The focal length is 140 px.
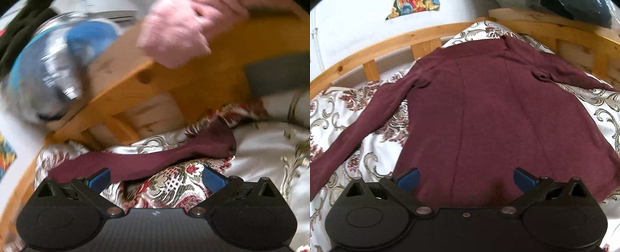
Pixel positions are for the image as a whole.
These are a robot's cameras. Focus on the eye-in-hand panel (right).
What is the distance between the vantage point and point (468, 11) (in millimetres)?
500

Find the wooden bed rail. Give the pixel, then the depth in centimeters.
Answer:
[391,41], 37.4 centimeters

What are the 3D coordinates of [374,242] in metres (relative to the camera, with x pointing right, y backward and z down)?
(-0.034, -0.033, 0.040)

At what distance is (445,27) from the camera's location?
1.453 feet

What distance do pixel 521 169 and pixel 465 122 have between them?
13.9 cm

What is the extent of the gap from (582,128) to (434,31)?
1.798ft

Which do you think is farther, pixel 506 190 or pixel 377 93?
pixel 377 93

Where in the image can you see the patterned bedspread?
(339, 108)

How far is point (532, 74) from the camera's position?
12.57 inches

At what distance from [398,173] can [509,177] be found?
0.533 ft

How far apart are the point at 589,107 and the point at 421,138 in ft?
1.062

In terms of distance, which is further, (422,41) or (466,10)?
(466,10)

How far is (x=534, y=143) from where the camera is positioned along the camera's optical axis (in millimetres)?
193

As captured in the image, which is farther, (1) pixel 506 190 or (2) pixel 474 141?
(2) pixel 474 141

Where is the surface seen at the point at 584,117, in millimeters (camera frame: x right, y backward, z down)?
(215, -199, -30)

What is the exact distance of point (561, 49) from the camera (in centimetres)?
35.5

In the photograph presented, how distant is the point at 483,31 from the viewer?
394 millimetres

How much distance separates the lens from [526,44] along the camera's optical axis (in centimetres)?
35.0

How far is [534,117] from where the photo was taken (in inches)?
9.02
